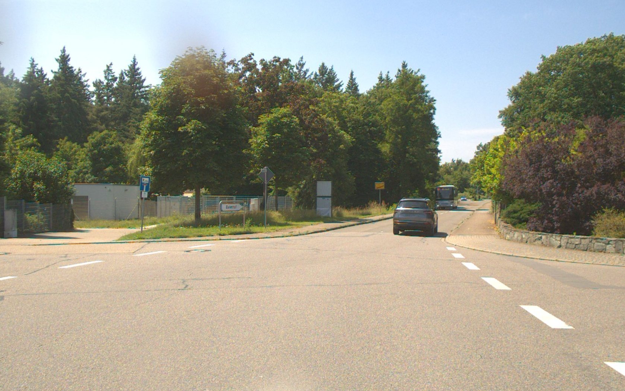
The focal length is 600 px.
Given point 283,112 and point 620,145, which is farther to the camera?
point 283,112

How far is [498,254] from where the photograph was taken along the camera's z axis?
55.9 ft

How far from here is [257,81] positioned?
43680mm

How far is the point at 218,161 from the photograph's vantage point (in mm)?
33670

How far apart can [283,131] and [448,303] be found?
30102mm

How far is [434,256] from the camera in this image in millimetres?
15695

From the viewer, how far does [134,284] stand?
10.3m

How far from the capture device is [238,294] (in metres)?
9.28

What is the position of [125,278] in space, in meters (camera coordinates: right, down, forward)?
(-3.46, 1.45, 11.11)

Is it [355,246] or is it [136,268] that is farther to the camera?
[355,246]

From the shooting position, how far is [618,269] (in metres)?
13.1

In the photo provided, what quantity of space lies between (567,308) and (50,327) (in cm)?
664

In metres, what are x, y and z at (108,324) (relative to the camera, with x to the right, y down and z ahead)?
(-2.36, 1.42, 6.97)

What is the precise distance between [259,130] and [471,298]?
3209cm

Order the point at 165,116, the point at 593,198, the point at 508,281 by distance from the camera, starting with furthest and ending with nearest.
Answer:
the point at 165,116, the point at 593,198, the point at 508,281

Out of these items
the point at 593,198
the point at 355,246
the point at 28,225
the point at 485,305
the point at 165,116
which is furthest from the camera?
the point at 165,116

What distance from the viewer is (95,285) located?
401 inches

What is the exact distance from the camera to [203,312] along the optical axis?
7.79 m

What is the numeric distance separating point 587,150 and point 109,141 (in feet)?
217

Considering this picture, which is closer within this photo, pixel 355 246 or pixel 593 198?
pixel 355 246

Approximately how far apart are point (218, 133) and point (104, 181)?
46.0 metres

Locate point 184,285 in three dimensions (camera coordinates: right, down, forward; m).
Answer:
(-2.20, 1.47, 10.32)

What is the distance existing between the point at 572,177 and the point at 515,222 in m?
4.35
